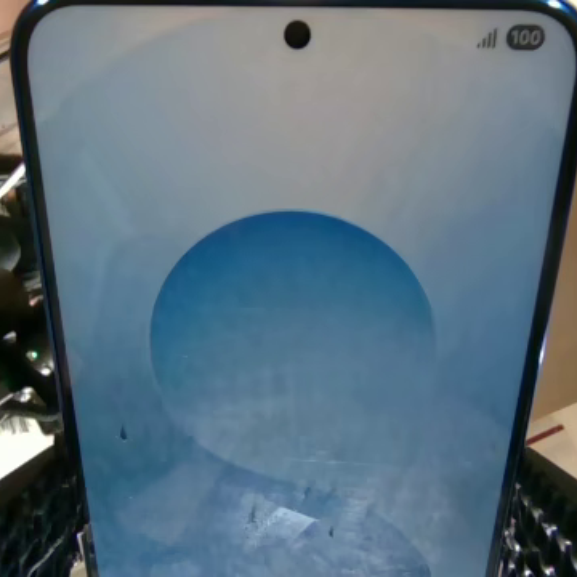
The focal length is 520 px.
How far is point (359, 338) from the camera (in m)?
0.08
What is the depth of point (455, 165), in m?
0.07
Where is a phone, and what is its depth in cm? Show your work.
Pixel: (302, 159)
Edges: (45, 288), (552, 288)
Span in the image = 552 − 45 = 507 px
Actual span ≈ 7.6 cm
Distance = focal length × actual span / span in the image = 520 × 7.6 / 507 = 7.8 cm
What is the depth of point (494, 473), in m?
0.09
